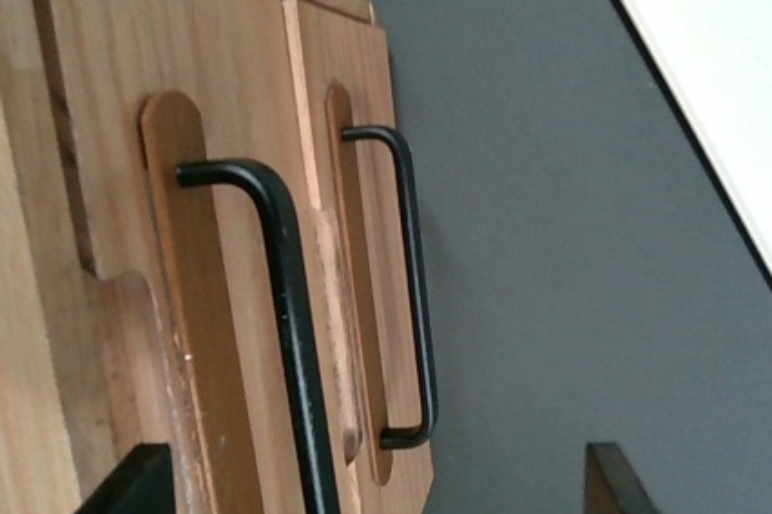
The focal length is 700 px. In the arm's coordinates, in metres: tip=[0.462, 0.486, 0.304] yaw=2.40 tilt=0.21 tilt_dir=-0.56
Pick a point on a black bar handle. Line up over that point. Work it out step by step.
Black bar handle: at (290, 379)
Spot straight below the gripper: (505, 214)
Error right in the image: about -0.038 m
Error up in the image: about -0.002 m
Image right, in the arm's axes = (cos(yaw), sin(yaw)) = (cos(2.40), sin(2.40)) = (-0.737, 0.675)
Image up, in the arm's axes = (-sin(yaw), cos(yaw)) = (-0.675, -0.737)
Move = error right * image right + error up * image up = -0.038 * (-0.737, 0.675) + (-0.002) * (-0.675, -0.737) = (0.029, -0.024) m
Goal = tip + move = (0.462, 0.486) + (0.029, -0.024) = (0.491, 0.462) m
Length of the move = sqrt(0.029^2 + (-0.024)^2) = 0.038 m
Lined up before moving (within 0.02 m)? 0.038 >= 0.02, so no
